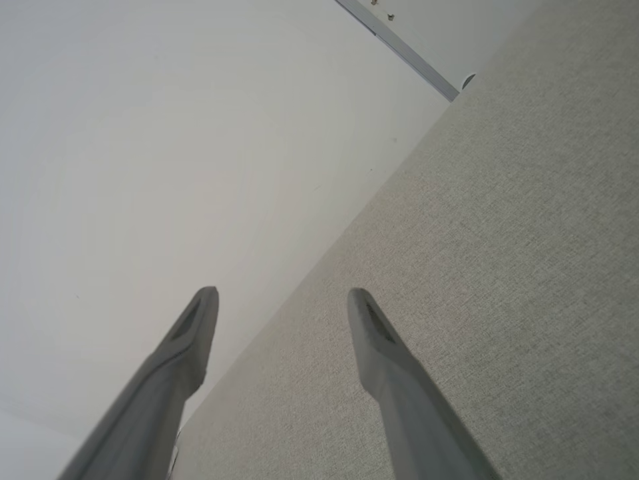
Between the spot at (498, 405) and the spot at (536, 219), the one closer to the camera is the spot at (498, 405).
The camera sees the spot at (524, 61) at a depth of 330mm.
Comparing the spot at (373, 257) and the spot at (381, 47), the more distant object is the spot at (381, 47).
